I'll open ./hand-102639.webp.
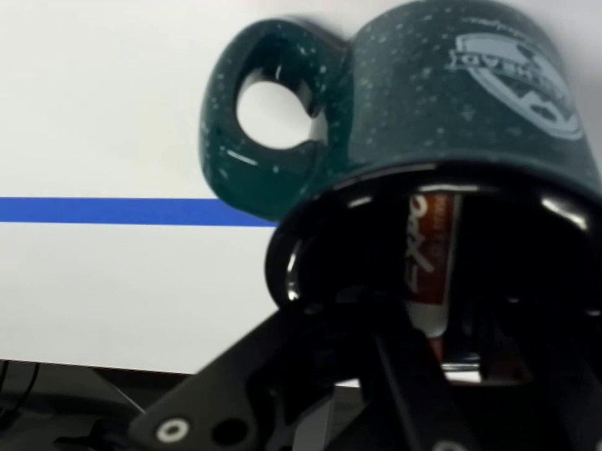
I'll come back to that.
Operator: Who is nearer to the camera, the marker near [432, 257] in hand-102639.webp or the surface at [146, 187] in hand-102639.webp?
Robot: marker near [432, 257] in hand-102639.webp
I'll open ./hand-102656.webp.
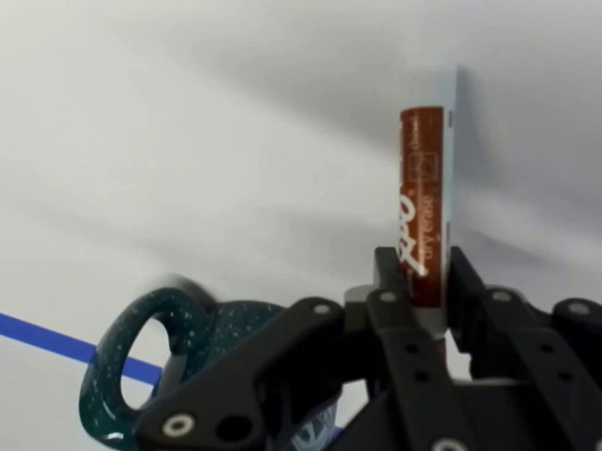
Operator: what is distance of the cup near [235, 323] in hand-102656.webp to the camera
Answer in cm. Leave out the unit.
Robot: 23.0
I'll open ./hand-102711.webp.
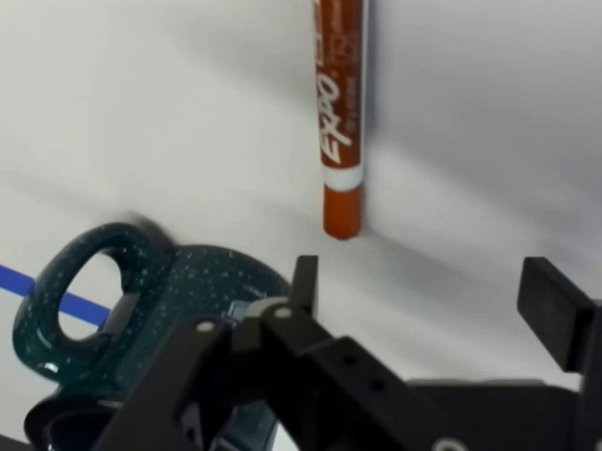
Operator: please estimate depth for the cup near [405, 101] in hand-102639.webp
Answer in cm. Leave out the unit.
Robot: 11.3
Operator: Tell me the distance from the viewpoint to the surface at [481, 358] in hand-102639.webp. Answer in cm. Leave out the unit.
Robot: 12.8
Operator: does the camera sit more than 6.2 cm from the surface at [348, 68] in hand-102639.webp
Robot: yep
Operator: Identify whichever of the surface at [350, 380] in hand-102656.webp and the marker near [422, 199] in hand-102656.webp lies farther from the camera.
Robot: marker near [422, 199] in hand-102656.webp
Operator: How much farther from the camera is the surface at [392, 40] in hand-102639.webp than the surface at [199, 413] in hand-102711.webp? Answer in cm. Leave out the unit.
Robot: 4.1
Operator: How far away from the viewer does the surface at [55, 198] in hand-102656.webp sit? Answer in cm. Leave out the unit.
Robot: 23.1
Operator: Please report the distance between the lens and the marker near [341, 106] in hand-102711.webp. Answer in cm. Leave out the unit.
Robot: 15.8
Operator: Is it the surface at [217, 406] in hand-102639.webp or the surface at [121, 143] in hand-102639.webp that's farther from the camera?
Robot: surface at [121, 143] in hand-102639.webp
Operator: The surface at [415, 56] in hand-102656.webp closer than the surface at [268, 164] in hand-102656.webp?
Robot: yep
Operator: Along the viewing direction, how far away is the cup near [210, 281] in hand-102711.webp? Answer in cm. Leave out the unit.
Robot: 21.0
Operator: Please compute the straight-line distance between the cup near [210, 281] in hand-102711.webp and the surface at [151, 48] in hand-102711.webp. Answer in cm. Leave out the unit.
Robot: 9.9
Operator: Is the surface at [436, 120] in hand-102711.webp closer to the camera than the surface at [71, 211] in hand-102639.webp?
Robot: yep
